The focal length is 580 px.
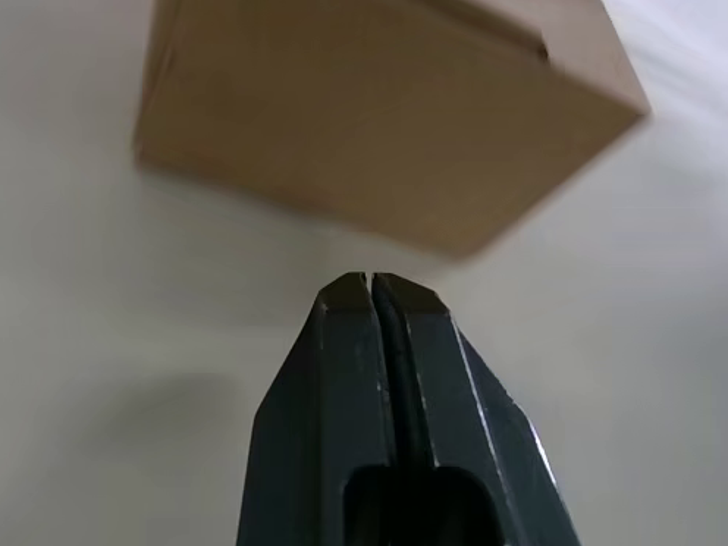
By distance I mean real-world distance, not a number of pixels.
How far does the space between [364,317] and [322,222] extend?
0.206 ft

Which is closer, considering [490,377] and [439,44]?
[490,377]

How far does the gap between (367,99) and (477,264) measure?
0.061m

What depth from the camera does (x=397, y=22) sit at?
0.097 m

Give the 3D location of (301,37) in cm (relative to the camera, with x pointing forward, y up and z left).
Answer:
(9.7, 4.0, 1.1)

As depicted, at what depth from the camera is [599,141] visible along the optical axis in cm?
12.8

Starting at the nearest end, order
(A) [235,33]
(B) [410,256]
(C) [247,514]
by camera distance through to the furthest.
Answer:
(C) [247,514] → (A) [235,33] → (B) [410,256]

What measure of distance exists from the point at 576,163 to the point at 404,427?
9.0cm

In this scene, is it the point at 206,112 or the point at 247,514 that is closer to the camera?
the point at 247,514

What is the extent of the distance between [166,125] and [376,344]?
68 mm

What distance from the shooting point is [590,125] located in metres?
0.124

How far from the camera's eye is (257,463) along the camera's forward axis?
2.42 inches

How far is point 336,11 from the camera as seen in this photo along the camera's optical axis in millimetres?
93

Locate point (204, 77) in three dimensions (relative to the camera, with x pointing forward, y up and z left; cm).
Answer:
(10.1, 3.5, 2.9)

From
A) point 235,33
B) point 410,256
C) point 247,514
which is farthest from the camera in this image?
point 410,256

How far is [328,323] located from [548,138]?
0.249 feet

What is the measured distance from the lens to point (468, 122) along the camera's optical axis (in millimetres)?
117

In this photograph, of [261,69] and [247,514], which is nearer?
[247,514]

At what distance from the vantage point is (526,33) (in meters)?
0.110

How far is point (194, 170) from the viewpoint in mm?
119

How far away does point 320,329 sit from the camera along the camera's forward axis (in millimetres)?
71

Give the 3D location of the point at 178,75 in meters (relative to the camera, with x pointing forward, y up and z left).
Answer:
(0.101, 0.035, 0.033)
